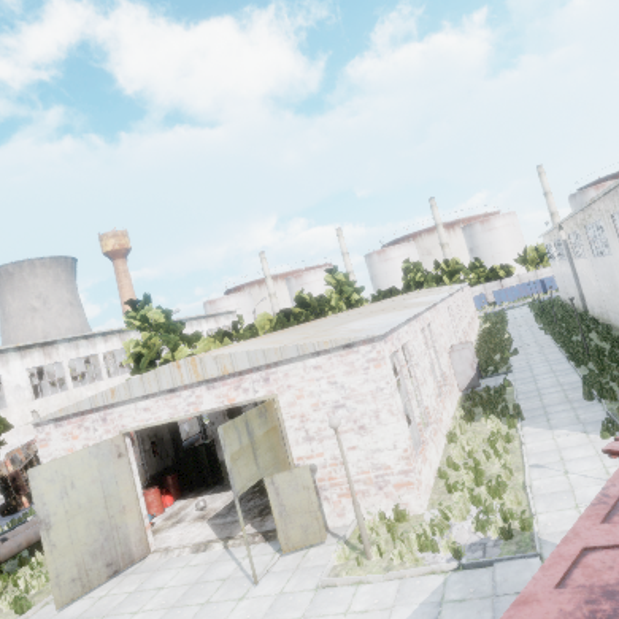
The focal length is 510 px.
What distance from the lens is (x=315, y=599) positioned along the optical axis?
39.0 ft

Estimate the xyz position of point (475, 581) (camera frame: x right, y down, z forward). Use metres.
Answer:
(3.40, 5.44, 10.51)

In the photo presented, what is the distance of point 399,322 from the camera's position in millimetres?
16710

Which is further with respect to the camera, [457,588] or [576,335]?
[576,335]

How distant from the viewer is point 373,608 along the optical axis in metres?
10.8

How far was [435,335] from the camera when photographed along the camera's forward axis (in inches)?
963

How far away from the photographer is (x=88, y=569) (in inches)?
639

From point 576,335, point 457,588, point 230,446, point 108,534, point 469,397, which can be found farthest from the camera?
point 576,335

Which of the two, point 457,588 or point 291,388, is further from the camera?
point 291,388

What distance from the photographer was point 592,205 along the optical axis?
26851 mm

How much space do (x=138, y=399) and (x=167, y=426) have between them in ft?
24.1

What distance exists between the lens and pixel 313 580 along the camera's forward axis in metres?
12.7

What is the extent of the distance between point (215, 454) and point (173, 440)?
6.56ft

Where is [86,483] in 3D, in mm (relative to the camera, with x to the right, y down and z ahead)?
(-6547, 5104, 16583)

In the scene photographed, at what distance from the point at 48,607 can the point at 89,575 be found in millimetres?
1364

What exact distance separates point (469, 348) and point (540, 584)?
22919mm

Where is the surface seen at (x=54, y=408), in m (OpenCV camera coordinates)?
(-20.89, 8.00, 45.81)

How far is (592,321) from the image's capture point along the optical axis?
3577cm

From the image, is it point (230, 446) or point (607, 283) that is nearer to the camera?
point (230, 446)

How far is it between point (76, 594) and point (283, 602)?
23.3ft

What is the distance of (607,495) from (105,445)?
1516cm

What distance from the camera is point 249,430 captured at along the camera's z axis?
1430 cm

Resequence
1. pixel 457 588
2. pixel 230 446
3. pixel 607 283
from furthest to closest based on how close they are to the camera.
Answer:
pixel 607 283, pixel 230 446, pixel 457 588
